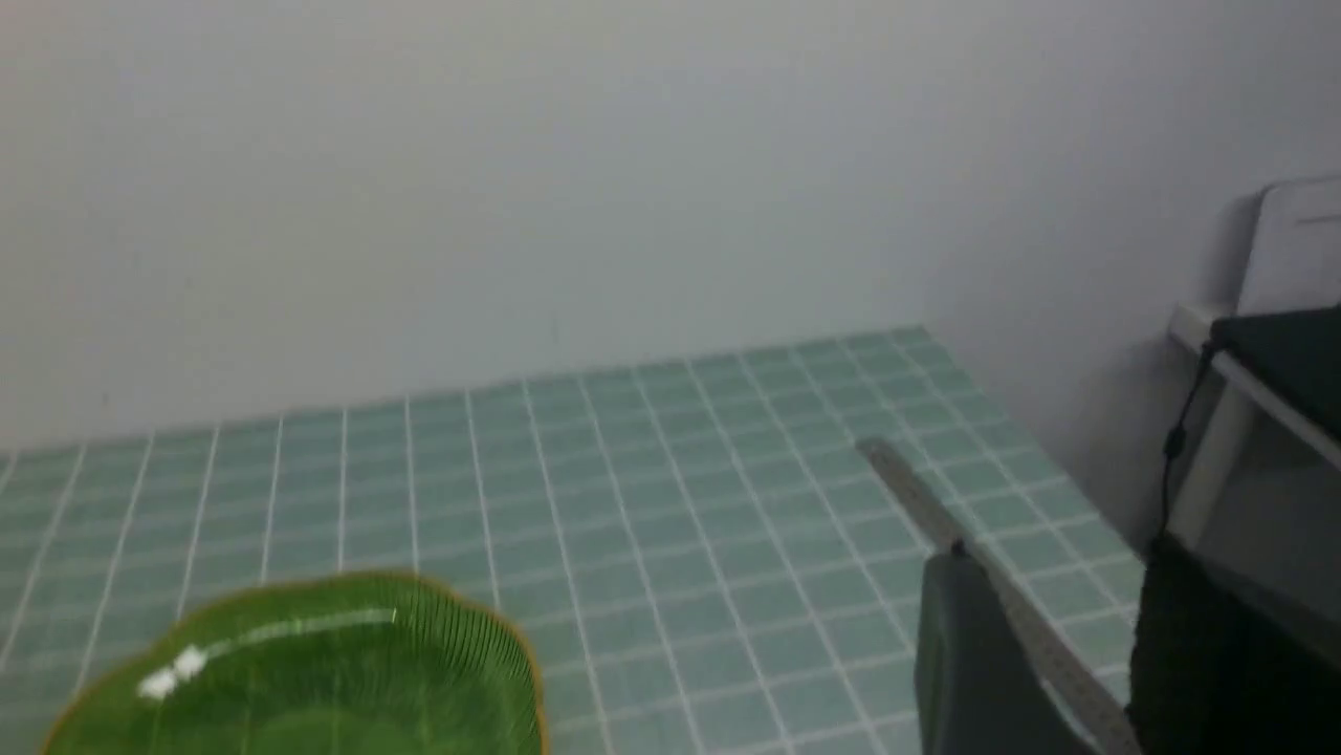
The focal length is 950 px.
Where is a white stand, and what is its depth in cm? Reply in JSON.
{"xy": [1236, 419], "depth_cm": 94.2}
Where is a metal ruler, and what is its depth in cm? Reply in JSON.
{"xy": [911, 487], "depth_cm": 65.7}
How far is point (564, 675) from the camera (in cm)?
53.3
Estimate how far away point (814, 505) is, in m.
0.642
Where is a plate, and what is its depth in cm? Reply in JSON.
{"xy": [315, 672], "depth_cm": 52.9}
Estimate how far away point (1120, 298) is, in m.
0.883
